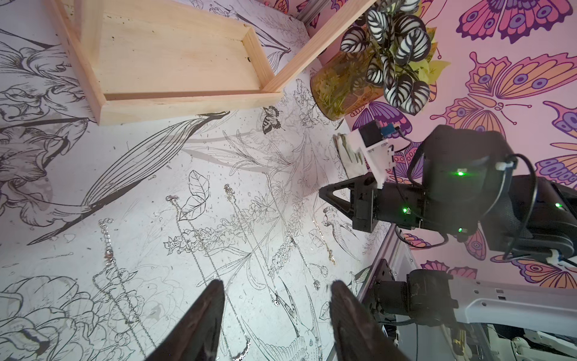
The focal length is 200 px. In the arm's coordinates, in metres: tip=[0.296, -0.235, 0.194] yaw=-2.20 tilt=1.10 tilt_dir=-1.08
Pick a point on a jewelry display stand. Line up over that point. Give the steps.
Jewelry display stand: at (163, 59)
Where the gripper would land: (168, 288)
Error right in the picture ≈ -0.073 m
Error up in the picture ≈ 0.280 m
Picture right, in the arm's axes = (cos(yaw), sin(yaw)) = (cos(-2.20), sin(-2.20)) = (-0.589, -0.808)
Picture up, in the arm's axes = (-sin(yaw), cos(yaw)) = (0.808, -0.589)
Move = error right * picture right + error up * picture up = -0.073 * (-0.589, -0.808) + 0.280 * (0.808, -0.589) = (0.269, -0.106) m
Target = tip + move = (0.296, -0.235) + (0.269, -0.106) = (0.565, -0.341) m
Length of the move = sqrt(0.269^2 + (-0.106)^2) = 0.289 m
Lined up to begin with (within 0.02 m)? 0.289 >= 0.02, so no
